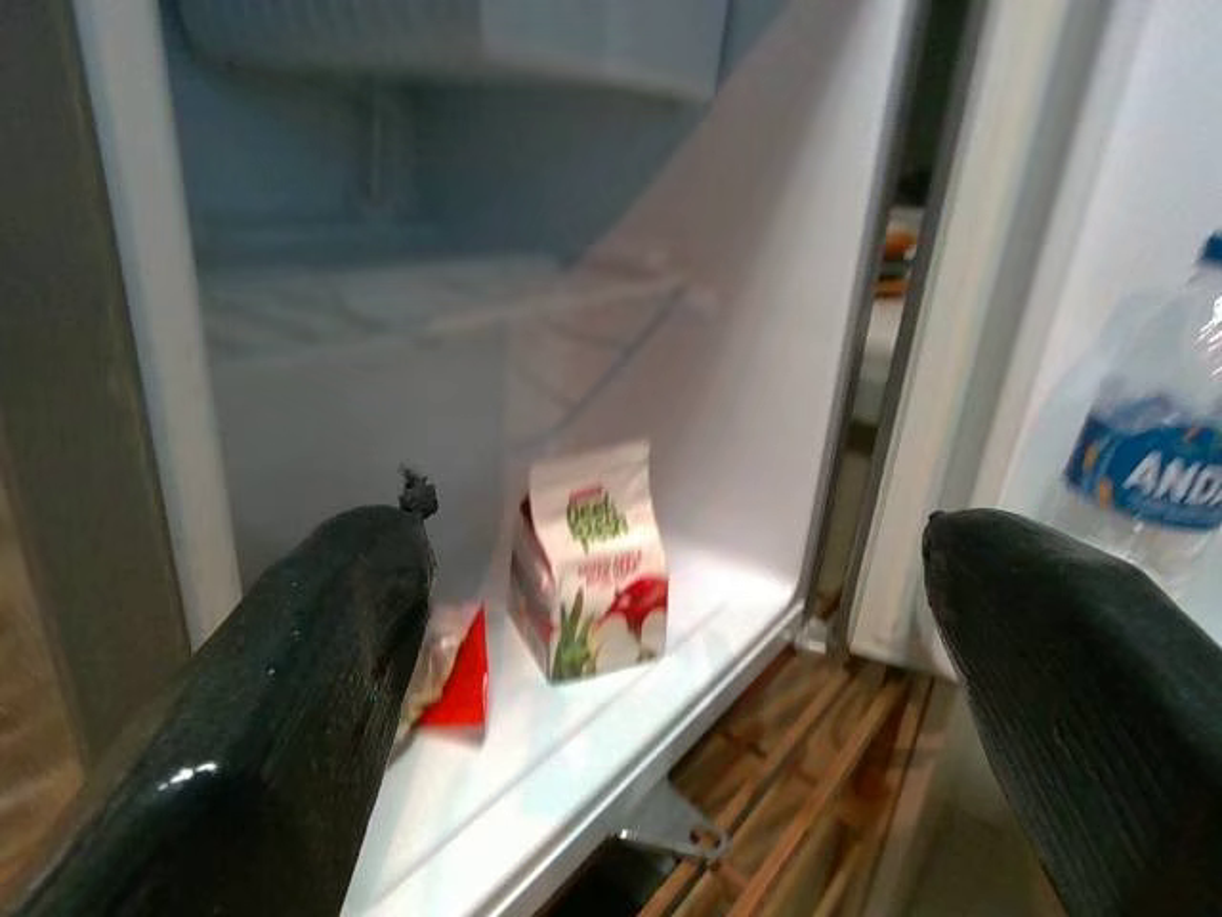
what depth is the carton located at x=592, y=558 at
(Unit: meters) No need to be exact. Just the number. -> 0.39
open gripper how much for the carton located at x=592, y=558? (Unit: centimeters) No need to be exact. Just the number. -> 8
